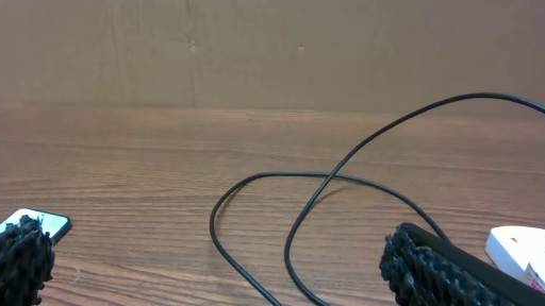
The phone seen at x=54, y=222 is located 0.341 m from the end effector's fingertips.
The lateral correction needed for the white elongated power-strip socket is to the right.
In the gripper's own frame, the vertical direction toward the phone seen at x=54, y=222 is down.
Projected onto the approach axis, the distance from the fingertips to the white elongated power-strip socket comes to 0.143 m.
